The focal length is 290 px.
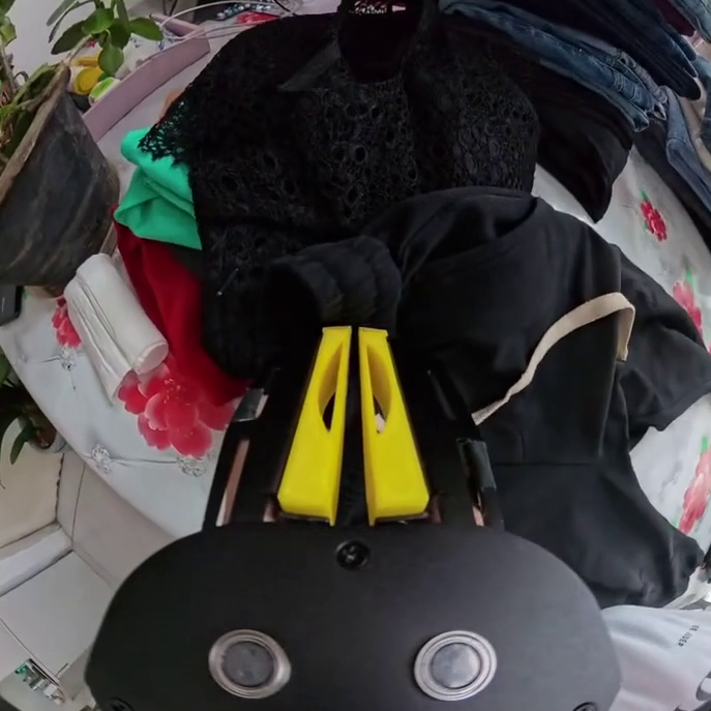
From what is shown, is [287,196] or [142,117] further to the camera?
[142,117]

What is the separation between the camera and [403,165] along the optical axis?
0.15 metres

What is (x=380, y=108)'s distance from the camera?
0.13 m

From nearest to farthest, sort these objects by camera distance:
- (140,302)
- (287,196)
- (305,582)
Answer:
(305,582)
(287,196)
(140,302)

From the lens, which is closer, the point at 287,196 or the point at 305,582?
the point at 305,582

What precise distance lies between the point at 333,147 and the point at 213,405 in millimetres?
219

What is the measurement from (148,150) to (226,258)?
11.4 centimetres

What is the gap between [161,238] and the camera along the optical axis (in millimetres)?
179

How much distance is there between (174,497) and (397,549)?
0.27 metres

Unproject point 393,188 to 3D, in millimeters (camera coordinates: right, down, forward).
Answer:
(23, -98, 153)

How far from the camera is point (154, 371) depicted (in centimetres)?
23.1

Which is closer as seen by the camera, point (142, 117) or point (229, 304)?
point (229, 304)

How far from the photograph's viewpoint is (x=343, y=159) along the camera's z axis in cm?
13.4

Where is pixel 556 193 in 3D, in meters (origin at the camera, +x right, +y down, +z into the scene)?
(0.243, -0.190, 0.263)

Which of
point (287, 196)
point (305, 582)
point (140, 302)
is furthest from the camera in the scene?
point (140, 302)

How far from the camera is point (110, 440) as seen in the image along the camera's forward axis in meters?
0.22

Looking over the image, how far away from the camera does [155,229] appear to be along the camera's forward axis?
0.18 m

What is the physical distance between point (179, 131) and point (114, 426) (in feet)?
0.87

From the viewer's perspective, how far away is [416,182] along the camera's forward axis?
156 millimetres

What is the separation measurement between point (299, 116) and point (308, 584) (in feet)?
0.64

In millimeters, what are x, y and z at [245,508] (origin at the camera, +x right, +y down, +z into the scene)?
(-26, 37, 61)

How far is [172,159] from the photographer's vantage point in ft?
0.48

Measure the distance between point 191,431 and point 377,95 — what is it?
0.29 m
